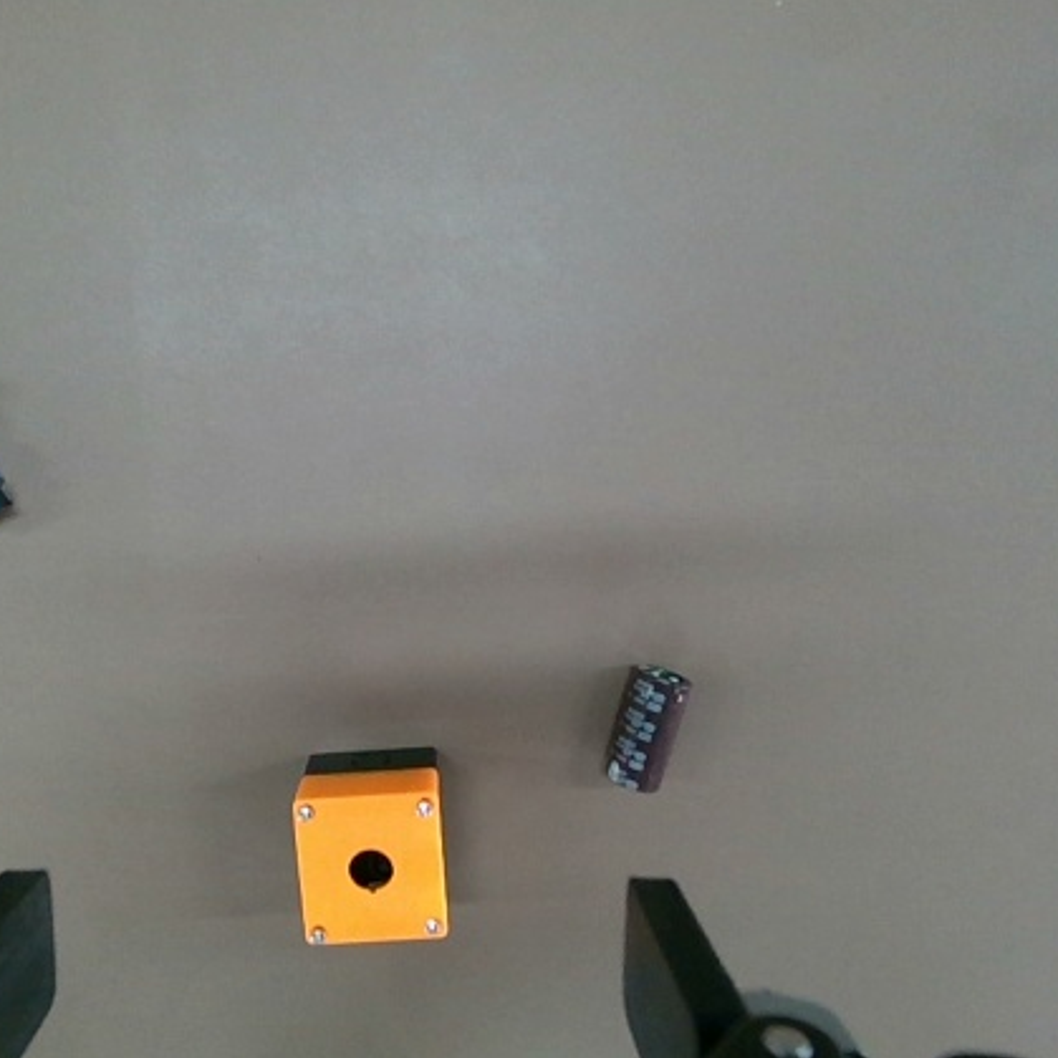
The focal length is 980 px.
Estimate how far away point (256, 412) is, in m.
0.514
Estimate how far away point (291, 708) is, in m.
0.541
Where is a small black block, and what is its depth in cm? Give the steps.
Position in the image: (650, 728)
Edges: (628, 789), (662, 668)
Size in pixels = √((662 − 628)² + (789 − 668)²) = 126 px
True size ≈ 6.8 cm
Depth = focal length × true size / size in pixels = 980 × 6.8 / 126 = 52.9 cm
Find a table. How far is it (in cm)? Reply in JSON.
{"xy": [337, 1011], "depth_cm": 57.3}
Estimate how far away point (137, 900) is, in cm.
56.2
